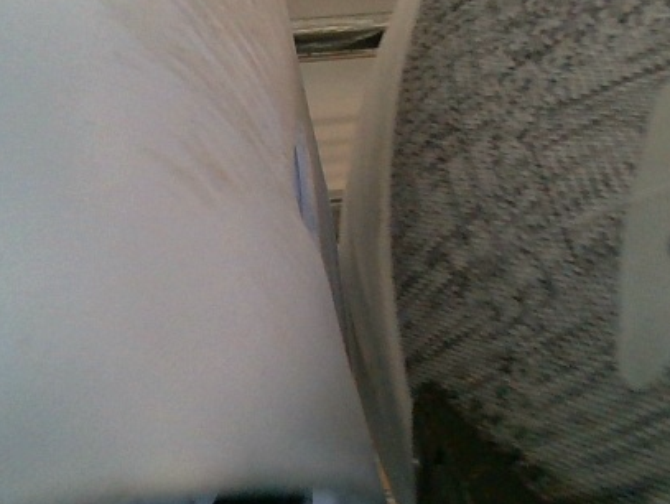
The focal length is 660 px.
If you measured straight from the point at (50, 33) to the point at (27, 28) with a ruler, what would you get in inches?

0.1 inches

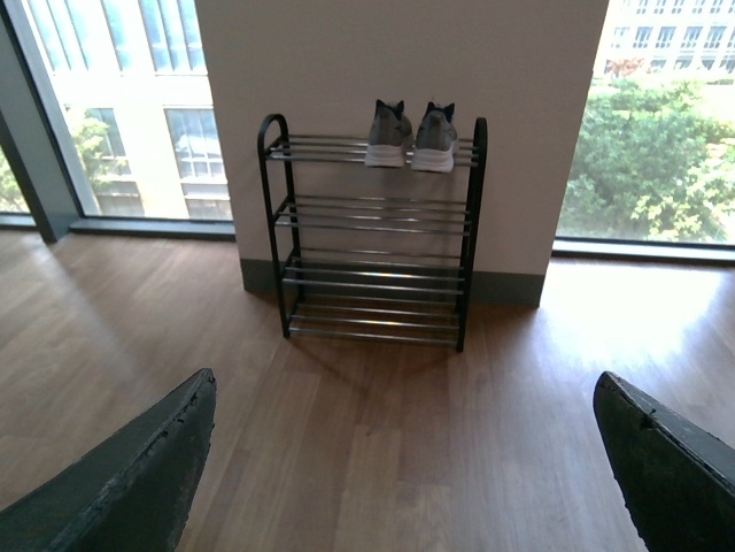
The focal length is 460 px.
If you measured straight from the point at (247, 477) to the point at (285, 511) with a ruler, what would you get in inches?

4.1 inches

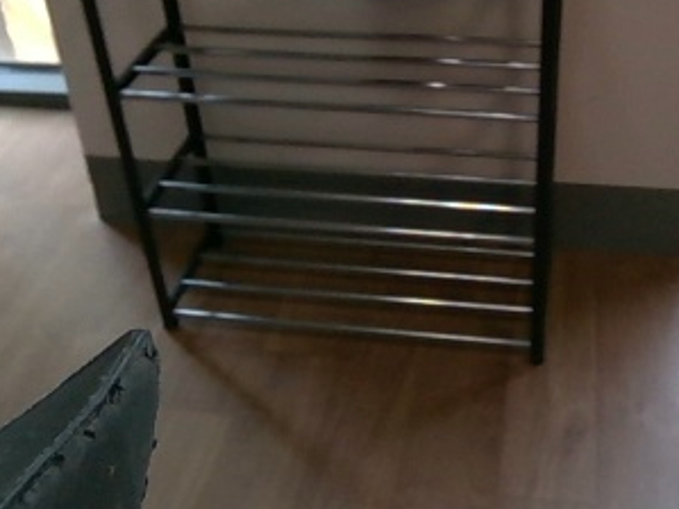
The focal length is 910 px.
If you measured straight from the point at (219, 305) to the shoe rack seen at (550, 101) with a ruler, what would you get in inches?

20.1 inches

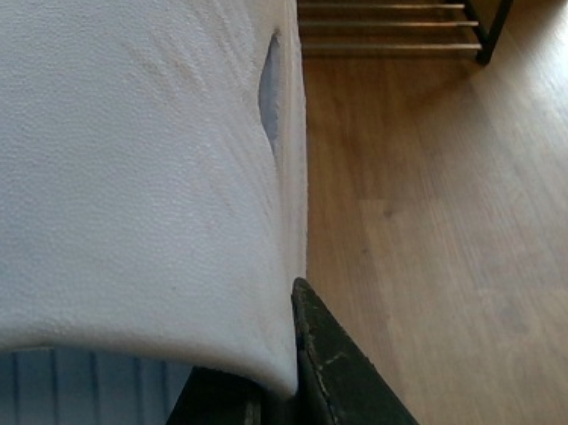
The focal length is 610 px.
If you measured straight from the point at (411, 183) to the point at (527, 353) with a ruler, what would you get in inches?

8.9 inches

